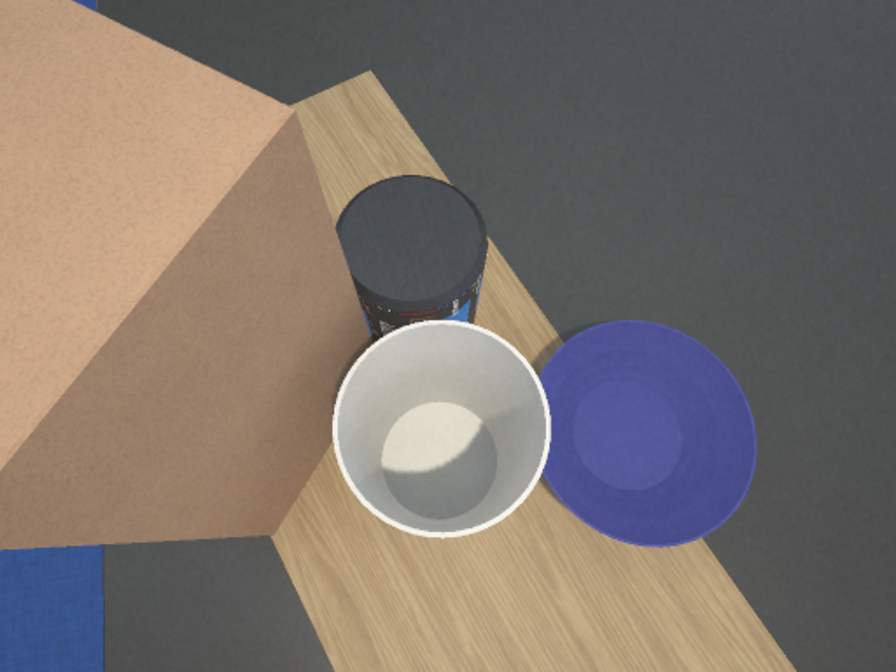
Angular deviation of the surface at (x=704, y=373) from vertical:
46°
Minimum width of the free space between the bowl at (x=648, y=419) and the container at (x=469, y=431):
13 mm
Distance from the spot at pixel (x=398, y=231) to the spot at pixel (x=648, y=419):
195 mm
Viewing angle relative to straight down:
19°
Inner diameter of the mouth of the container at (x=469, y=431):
81 mm
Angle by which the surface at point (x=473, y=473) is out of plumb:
90°
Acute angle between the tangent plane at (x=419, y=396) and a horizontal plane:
86°
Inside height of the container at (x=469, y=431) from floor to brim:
123 mm
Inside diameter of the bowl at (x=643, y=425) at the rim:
125 mm
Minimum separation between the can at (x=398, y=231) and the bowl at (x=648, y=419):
49 mm
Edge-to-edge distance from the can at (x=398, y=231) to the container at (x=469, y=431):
13 mm
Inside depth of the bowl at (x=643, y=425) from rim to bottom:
27 mm
